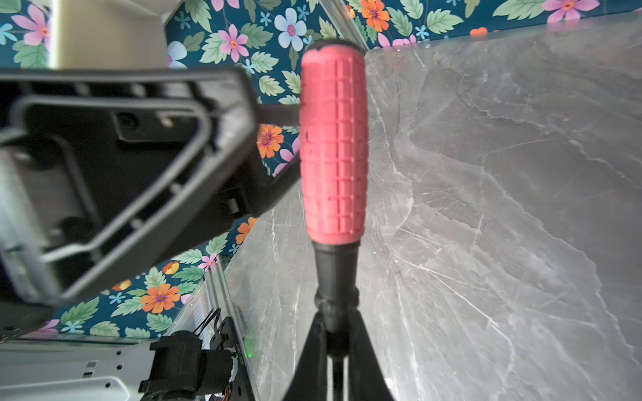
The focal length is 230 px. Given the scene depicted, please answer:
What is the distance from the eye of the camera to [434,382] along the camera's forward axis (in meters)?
0.25

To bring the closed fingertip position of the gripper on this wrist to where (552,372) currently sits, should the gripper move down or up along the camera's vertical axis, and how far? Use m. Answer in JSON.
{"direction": "down", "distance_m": 0.100}

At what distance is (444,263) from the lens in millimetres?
291

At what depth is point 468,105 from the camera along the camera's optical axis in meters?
0.37

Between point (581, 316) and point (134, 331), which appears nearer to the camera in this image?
point (581, 316)

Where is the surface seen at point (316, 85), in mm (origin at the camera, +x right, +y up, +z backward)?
(-5, 28, -62)

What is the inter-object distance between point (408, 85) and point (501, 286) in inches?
15.40

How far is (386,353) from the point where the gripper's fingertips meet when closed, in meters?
0.25

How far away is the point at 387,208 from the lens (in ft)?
1.25

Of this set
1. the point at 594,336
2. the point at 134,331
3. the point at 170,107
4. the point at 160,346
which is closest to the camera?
the point at 170,107

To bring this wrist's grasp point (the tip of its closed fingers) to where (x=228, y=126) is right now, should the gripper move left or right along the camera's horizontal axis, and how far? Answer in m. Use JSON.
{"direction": "left", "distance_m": 0.026}

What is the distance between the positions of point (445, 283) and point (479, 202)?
0.360ft

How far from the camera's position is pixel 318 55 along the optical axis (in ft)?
0.20

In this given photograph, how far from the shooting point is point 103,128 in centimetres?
7.7

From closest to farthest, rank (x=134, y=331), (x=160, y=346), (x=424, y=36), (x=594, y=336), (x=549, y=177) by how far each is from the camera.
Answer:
1. (x=594, y=336)
2. (x=549, y=177)
3. (x=160, y=346)
4. (x=424, y=36)
5. (x=134, y=331)

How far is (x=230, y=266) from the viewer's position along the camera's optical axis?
610 millimetres

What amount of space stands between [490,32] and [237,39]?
54.2 centimetres

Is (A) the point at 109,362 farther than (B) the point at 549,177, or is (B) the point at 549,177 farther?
(A) the point at 109,362

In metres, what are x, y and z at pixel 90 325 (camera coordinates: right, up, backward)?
(-0.624, -0.315, -0.572)

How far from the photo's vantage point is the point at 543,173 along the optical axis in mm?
267

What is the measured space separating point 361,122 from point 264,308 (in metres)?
0.49

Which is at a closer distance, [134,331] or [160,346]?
[160,346]

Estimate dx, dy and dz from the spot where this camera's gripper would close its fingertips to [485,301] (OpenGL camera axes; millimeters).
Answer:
(166, -62, -155)

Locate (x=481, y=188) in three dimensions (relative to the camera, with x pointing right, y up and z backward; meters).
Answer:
(0.195, 0.005, -0.302)

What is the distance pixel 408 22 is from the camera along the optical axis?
1.723ft

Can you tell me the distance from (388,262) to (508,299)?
0.473 ft

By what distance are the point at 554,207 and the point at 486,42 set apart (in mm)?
312
